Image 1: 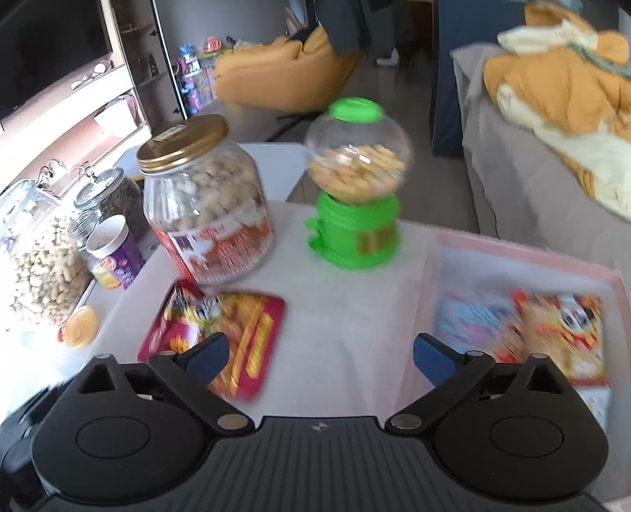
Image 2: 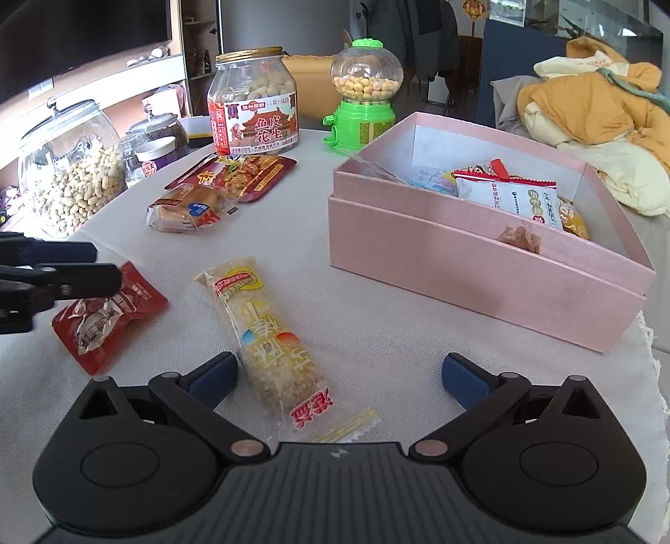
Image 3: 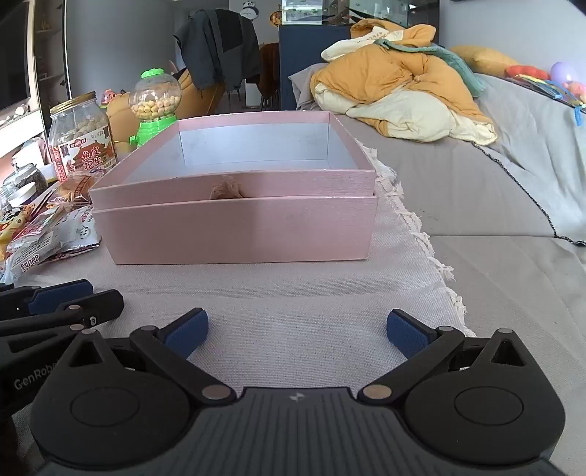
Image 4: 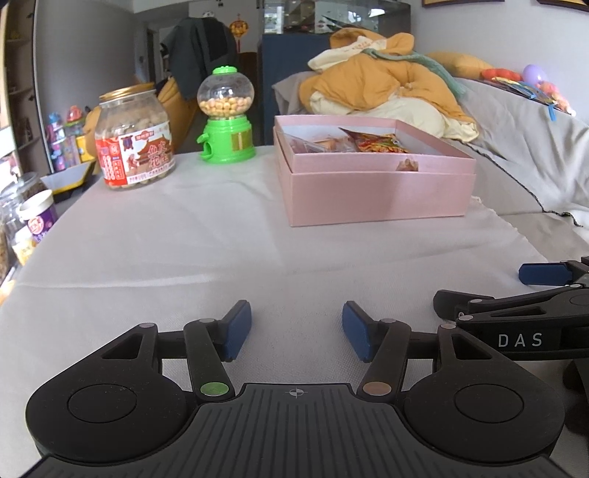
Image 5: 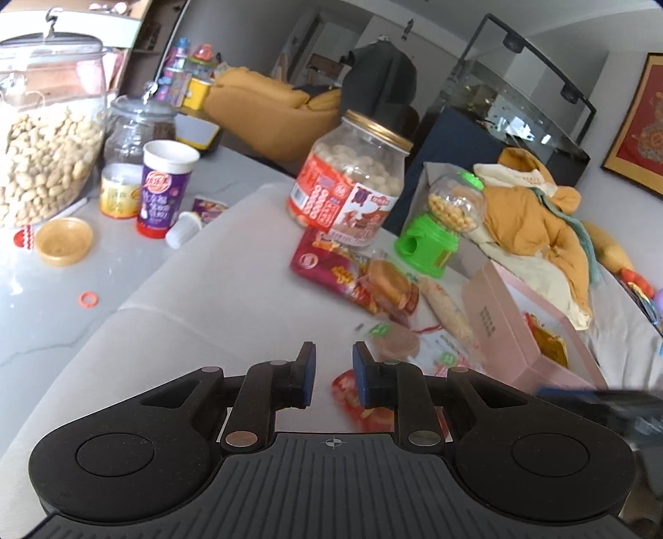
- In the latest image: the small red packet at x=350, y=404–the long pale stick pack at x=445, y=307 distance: 18 cm.
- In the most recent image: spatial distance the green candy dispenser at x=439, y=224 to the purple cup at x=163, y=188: 37 cm.
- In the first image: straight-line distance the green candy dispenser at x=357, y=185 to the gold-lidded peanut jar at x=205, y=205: 12 cm.
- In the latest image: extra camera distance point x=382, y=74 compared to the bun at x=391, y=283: 86 cm.
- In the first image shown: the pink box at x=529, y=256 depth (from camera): 19 cm.
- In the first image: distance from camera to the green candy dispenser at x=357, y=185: 22 cm.
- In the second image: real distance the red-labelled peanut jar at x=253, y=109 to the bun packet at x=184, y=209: 17 cm.
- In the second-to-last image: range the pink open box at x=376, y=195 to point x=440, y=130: 75 cm.
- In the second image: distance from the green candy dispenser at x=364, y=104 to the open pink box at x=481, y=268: 27 cm.
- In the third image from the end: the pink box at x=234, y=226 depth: 17 cm.
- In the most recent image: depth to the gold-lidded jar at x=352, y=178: 31 cm.
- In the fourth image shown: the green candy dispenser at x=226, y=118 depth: 37 cm.
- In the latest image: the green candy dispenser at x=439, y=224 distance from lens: 40 cm.
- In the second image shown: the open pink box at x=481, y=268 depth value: 16 cm.
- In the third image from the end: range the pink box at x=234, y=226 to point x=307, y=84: 131 cm.
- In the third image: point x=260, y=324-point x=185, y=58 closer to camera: Point x=260, y=324.
